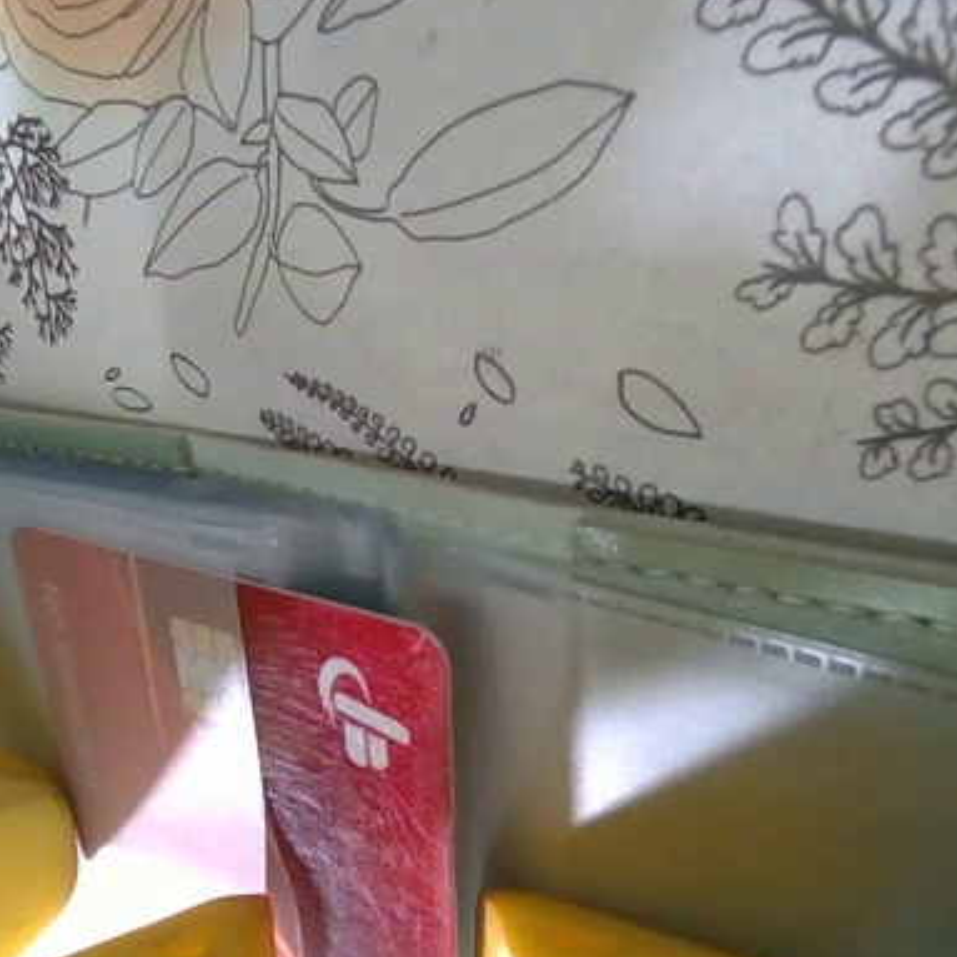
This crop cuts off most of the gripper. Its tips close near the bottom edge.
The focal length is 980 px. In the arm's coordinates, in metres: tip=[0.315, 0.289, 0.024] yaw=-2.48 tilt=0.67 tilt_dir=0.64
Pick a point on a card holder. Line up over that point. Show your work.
Card holder: at (865, 773)
Going straight down, the gripper lands at: (390, 925)
Gap right in the image ≈ 0.037 m
Gap up in the image ≈ 0.030 m
Image right, in the arm's axes = (cos(yaw), sin(yaw)) = (cos(-2.48), sin(-2.48)) = (-0.789, -0.614)
Image up, in the arm's axes = (-sin(yaw), cos(yaw)) = (0.614, -0.789)
Move = gap right × image right + gap up × image up = 0.037 × (-0.789, -0.614) + 0.030 × (0.614, -0.789) = (-0.011, -0.046) m
Goal = tip + move = (0.315, 0.289) + (-0.011, -0.046) = (0.304, 0.243) m
Distance to move = √((-0.011)² + (-0.046)²) = 0.047 m
Lined up to begin with (within 0.02 m)? 0.047 ≥ 0.02, so no
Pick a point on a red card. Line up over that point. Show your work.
Red card: at (348, 680)
Going straight down, the gripper lands at: (390, 925)
Gap right in the image ≈ -0.003 m
Gap up in the image ≈ 0.027 m
Image right, in the arm's axes = (cos(yaw), sin(yaw)) = (cos(-2.48), sin(-2.48)) = (-0.789, -0.614)
Image up, in the arm's axes = (-sin(yaw), cos(yaw)) = (0.614, -0.789)
Move = gap right × image right + gap up × image up = -0.003 × (-0.789, -0.614) + 0.027 × (0.614, -0.789) = (0.019, -0.019) m
Goal = tip + move = (0.315, 0.289) + (0.019, -0.019) = (0.334, 0.270) m
Distance to move = √(0.019² + (-0.019)²) = 0.027 m
Lined up to begin with (within 0.02 m)? 0.027 ≥ 0.02, so no
